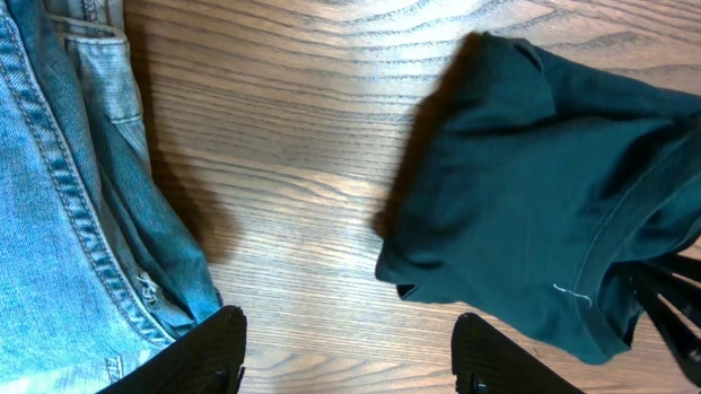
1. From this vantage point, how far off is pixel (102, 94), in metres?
0.17 meters.
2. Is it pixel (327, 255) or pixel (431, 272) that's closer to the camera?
Pixel (431, 272).
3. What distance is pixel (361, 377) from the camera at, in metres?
0.32 meters.
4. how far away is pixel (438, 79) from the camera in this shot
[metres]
0.22 meters.
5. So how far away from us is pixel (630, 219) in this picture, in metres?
0.19 meters.
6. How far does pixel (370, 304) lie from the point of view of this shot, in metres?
0.28 meters.
